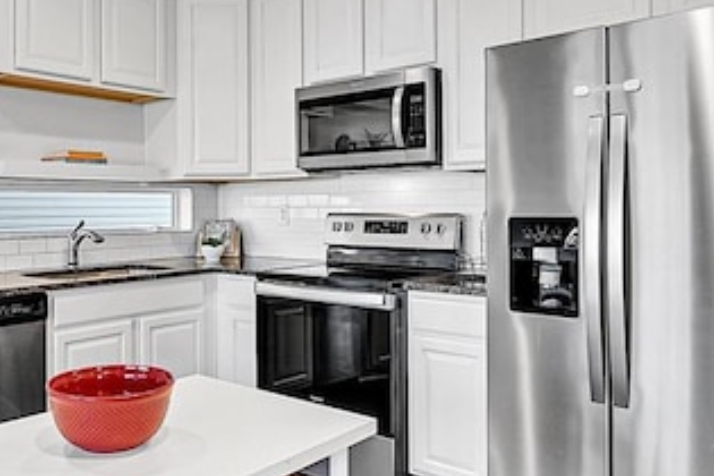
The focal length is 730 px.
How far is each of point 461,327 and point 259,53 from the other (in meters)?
1.93

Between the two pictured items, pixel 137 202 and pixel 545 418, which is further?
pixel 137 202

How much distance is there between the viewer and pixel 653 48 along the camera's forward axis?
2239 millimetres

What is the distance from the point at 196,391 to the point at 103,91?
236 cm

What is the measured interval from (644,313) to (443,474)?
3.58 feet

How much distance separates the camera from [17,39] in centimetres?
304

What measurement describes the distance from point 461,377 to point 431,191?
3.54ft

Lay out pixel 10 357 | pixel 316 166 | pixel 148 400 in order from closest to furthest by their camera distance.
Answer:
pixel 148 400 → pixel 10 357 → pixel 316 166

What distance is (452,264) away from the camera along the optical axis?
11.5ft

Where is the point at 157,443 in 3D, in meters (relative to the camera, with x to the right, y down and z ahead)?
(-0.38, 0.38, 1.34)

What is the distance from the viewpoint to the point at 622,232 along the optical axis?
2291mm

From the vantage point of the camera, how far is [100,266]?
3.75m

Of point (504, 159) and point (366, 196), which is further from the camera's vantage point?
point (366, 196)

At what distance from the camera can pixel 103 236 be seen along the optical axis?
3.77 metres

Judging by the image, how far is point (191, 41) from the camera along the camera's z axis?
3.87 metres

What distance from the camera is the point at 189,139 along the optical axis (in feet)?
12.7

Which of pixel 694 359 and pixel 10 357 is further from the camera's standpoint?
pixel 10 357

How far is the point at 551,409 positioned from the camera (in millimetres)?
2471

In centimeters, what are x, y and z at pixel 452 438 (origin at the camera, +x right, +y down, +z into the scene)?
(34, 76, 293)

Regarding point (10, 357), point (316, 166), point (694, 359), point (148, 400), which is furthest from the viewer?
point (316, 166)

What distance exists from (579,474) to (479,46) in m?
1.71

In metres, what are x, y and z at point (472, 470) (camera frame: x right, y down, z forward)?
(0.41, 0.86, 2.89)

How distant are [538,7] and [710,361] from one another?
1.50 meters
